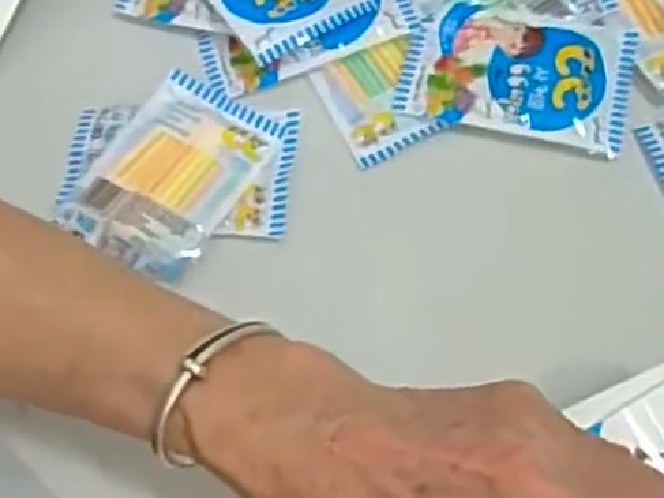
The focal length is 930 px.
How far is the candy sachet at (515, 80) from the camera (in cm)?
43.2
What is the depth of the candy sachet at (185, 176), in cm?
41.4
